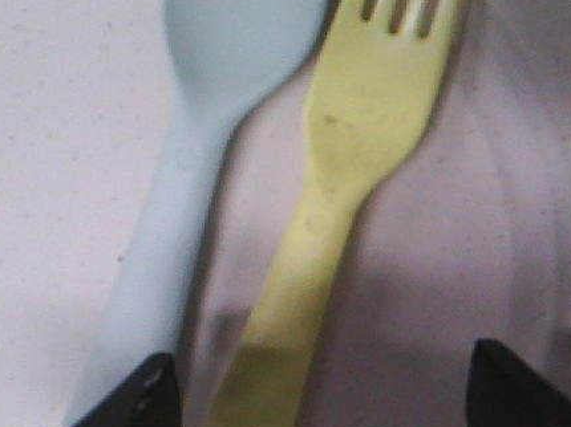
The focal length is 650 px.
- 3D distance between the spot at 482,129 and the spot at 225,226: 56 millimetres
- lens-to-spot at 494,4 distance: 125 millimetres
- the spot at 225,226 range from camera: 134 millimetres
- the spot at 369,96 distance to camera: 123 millimetres
- camera range to the spot at 482,129: 131 millimetres
- distance camera to the spot at 132,202: 138 millimetres
- the spot at 19,199 depth from viewpoint: 141 millimetres
